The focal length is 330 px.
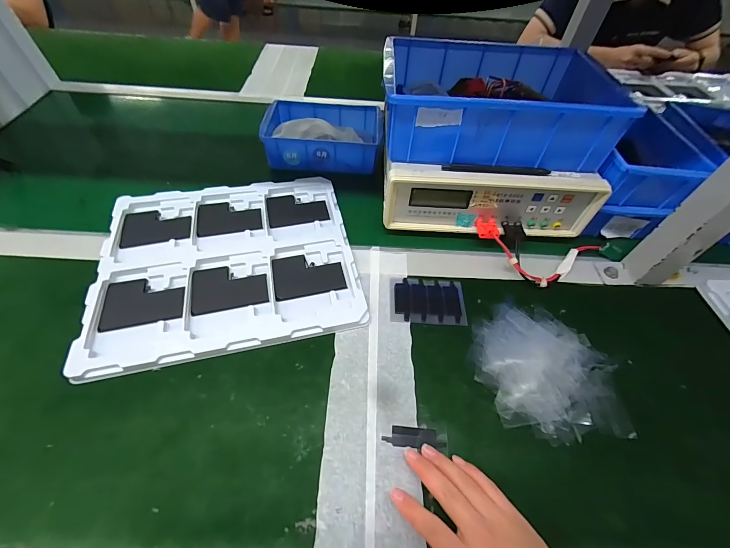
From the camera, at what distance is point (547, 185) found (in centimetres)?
41.3

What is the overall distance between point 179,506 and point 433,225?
41.9 centimetres

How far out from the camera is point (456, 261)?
451 millimetres

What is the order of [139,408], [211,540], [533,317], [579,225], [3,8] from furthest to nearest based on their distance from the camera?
[3,8]
[579,225]
[533,317]
[139,408]
[211,540]

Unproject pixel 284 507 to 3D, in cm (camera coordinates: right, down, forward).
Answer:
(-7.0, 20.1, 28.0)

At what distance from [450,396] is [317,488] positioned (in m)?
0.156

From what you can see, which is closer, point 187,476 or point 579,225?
point 187,476

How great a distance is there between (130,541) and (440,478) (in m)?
0.255

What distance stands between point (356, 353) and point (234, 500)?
17.2 cm

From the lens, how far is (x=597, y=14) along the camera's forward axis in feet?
1.818

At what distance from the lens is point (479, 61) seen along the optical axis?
0.484 m

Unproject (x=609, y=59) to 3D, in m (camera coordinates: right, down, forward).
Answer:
(0.584, -0.512, 0.777)

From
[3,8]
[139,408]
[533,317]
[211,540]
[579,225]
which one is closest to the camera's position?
[211,540]

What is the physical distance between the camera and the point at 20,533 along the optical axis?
259 millimetres

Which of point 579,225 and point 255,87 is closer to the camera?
point 579,225

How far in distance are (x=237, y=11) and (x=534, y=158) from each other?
2361 millimetres

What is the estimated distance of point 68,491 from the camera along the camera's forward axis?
0.909 ft

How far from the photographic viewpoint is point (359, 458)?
30.5cm

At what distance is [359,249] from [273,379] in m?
0.210

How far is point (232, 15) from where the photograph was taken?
6.424 feet

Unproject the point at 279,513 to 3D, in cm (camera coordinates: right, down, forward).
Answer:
(-7.3, 20.4, 27.8)

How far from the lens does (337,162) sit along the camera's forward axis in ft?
1.801

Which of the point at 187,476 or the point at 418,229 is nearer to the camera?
the point at 187,476
